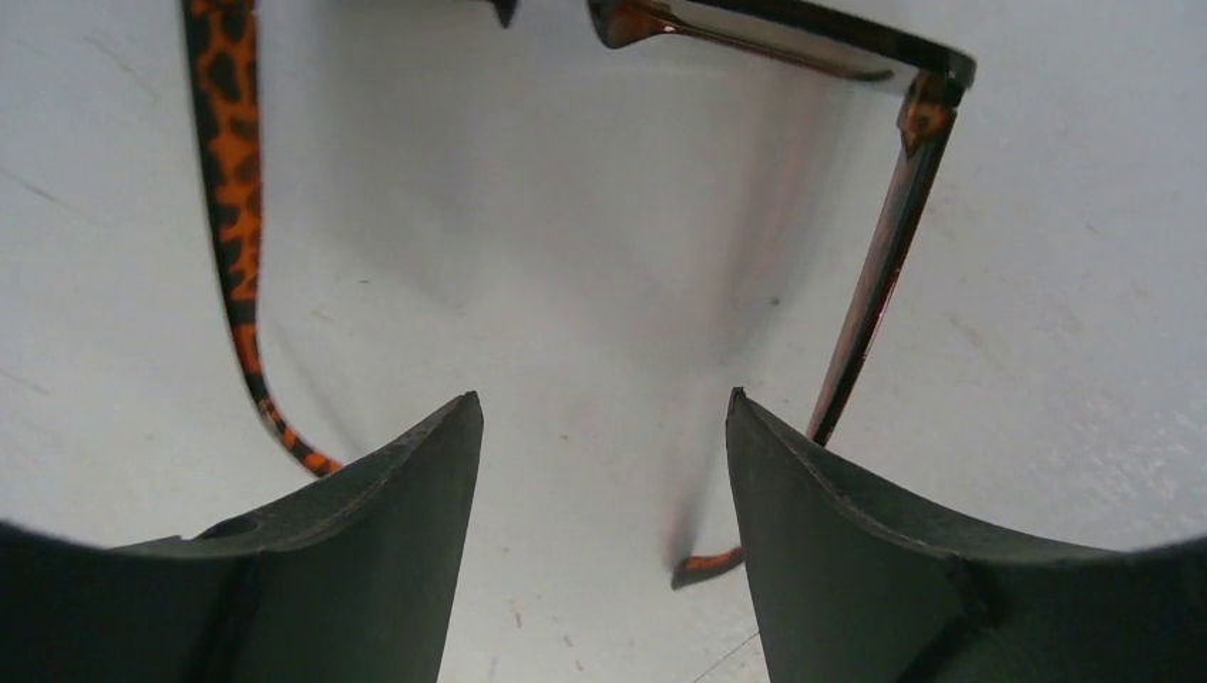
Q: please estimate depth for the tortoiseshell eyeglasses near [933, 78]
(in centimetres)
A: 12.5
